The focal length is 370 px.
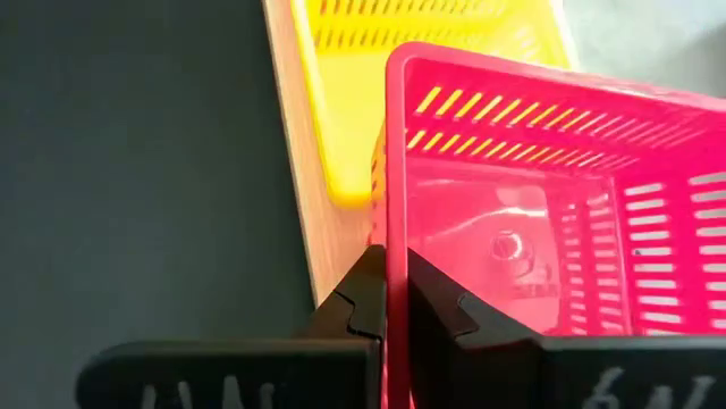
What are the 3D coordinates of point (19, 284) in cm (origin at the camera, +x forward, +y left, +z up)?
(20.5, 19.3, -4.5)

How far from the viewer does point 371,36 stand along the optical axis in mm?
265

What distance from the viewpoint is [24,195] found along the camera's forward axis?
0.21m

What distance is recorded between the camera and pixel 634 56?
1.291 feet

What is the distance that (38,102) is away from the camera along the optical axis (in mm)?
223

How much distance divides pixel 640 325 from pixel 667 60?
1.204 ft

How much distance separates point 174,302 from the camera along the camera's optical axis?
22.6 centimetres

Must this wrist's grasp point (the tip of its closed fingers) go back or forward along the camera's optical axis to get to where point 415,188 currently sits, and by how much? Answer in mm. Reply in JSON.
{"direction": "forward", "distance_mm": 59}

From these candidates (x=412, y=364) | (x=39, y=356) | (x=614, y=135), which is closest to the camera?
(x=412, y=364)

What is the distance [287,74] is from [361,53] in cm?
7.0

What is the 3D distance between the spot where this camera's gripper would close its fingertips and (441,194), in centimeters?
7.2

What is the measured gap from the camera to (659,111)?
13.6cm

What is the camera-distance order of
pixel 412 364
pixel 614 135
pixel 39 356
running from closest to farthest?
pixel 412 364
pixel 614 135
pixel 39 356

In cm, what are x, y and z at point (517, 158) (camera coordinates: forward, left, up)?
(17.6, -7.4, 2.2)

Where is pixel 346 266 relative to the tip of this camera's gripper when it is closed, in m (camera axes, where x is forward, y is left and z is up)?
(0.112, 0.021, -0.018)

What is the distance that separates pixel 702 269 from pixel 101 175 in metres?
0.33

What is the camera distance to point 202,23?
0.26m

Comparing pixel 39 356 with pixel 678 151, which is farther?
pixel 39 356

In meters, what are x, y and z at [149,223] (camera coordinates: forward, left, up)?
(0.230, 0.134, -0.011)

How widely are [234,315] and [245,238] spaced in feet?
0.16

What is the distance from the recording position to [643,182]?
0.19 meters

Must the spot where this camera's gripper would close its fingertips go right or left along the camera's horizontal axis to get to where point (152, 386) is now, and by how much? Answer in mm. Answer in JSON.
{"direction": "left", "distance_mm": 30}

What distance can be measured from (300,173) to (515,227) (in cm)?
12.5

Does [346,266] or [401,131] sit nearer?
[401,131]

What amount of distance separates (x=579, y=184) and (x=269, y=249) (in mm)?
190

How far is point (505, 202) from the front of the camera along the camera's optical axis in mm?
183

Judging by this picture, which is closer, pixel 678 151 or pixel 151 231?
pixel 678 151
